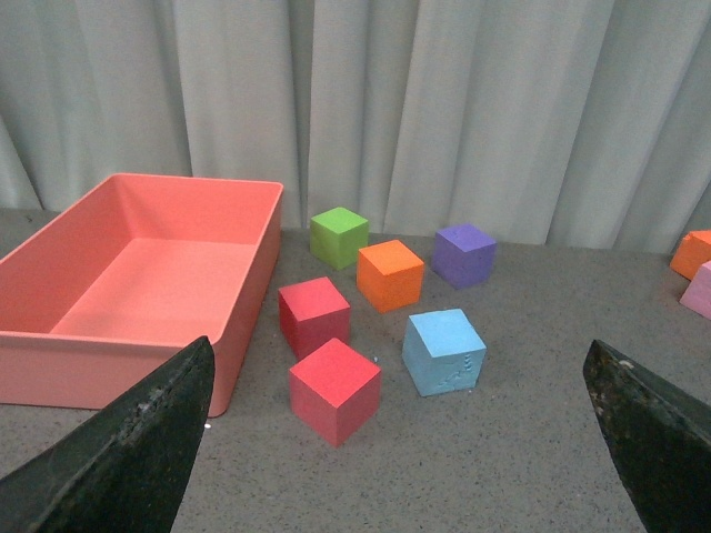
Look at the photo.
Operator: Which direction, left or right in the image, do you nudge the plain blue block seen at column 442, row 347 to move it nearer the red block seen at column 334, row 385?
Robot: left
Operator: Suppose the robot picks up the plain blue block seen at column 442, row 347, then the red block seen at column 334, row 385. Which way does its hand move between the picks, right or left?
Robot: left
